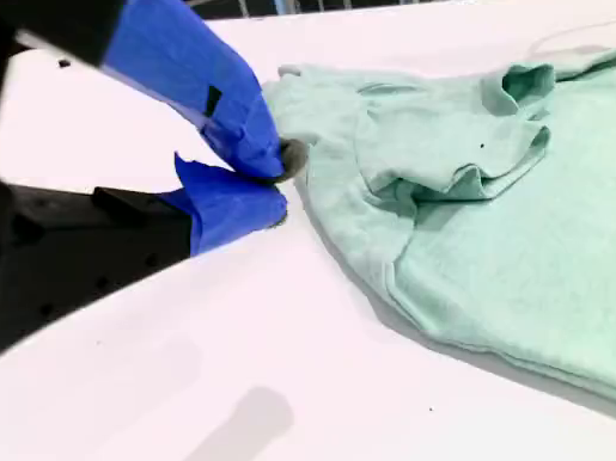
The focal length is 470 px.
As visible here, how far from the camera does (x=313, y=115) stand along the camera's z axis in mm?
214

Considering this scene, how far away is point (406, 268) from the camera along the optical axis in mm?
134

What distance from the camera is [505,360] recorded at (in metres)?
0.107

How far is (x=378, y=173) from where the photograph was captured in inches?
6.39

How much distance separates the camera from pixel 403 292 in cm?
12.9

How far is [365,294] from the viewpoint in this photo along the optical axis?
0.135 metres

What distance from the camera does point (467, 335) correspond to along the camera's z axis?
0.112 m

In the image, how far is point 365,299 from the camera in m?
0.133
